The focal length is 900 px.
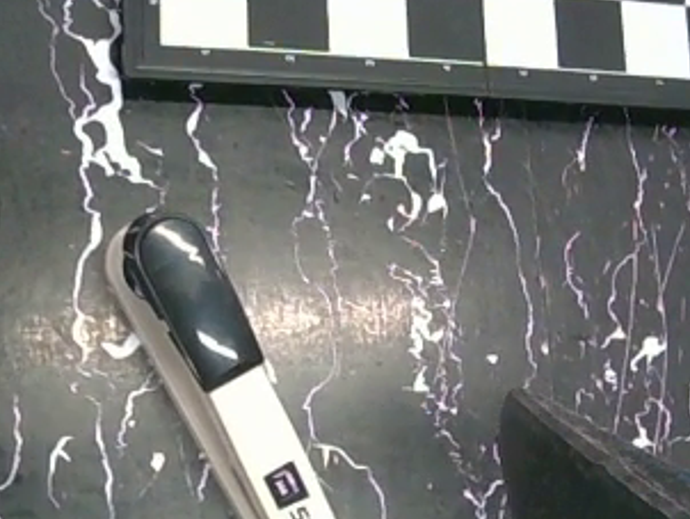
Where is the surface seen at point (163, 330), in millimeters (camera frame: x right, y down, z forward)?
(-73, 28, 355)

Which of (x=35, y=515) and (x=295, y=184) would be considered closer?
(x=35, y=515)

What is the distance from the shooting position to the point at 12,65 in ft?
1.18

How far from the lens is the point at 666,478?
0.348 ft

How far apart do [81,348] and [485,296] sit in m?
0.18

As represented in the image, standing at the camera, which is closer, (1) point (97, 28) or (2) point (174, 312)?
(2) point (174, 312)

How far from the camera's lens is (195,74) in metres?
0.36

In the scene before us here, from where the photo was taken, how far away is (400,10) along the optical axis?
0.40 meters

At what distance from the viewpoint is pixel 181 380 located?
0.35 meters

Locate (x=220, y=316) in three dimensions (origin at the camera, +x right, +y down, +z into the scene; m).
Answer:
(-0.044, 0.020, 0.313)

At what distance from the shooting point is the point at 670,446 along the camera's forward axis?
431 millimetres

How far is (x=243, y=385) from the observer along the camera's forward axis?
319 mm

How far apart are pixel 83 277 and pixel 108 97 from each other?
3.03 inches

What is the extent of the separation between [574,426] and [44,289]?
0.27m

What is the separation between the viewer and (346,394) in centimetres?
38.3

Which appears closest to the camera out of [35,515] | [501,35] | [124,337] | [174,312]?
[174,312]

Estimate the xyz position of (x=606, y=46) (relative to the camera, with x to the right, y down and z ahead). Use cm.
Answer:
(11.9, -9.7, 42.9)

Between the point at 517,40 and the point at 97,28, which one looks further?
the point at 517,40

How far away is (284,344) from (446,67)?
0.14 metres

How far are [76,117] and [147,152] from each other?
3.2 cm

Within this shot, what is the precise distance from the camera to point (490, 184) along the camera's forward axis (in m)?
0.42

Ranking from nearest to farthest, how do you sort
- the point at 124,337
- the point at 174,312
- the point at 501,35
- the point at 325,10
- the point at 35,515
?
the point at 174,312
the point at 35,515
the point at 124,337
the point at 325,10
the point at 501,35

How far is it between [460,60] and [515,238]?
84 mm
